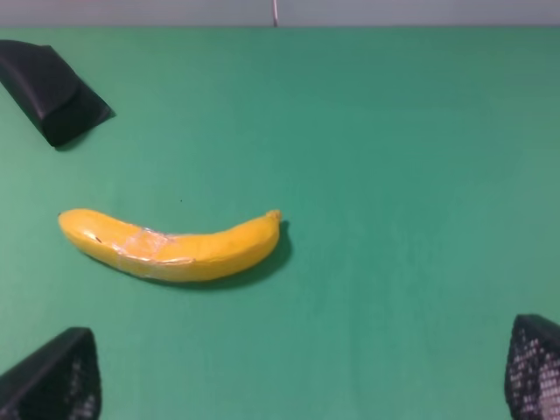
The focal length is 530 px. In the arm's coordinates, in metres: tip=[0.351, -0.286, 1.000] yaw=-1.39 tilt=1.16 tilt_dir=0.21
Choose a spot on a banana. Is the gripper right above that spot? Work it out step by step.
Banana: at (171, 248)
Going straight down, the gripper lands: below the image
Error right in the image: about -0.089 m
Error up in the image: about 0.199 m
Image right, in the arm's axes = (cos(yaw), sin(yaw)) = (cos(-1.39), sin(-1.39)) = (0.180, -0.984)
Image up, in the arm's axes = (-sin(yaw), cos(yaw)) = (0.984, 0.180)
Move = error right * image right + error up * image up = -0.089 * (0.180, -0.984) + 0.199 * (0.984, 0.180) = (0.180, 0.123) m
New position = tip + move = (0.351, -0.286) + (0.180, 0.123) = (0.531, -0.163) m
Distance to move = sqrt(0.180^2 + 0.123^2) = 0.218 m
Lined up (within 0.02 m)? 0.218 >= 0.02, so no
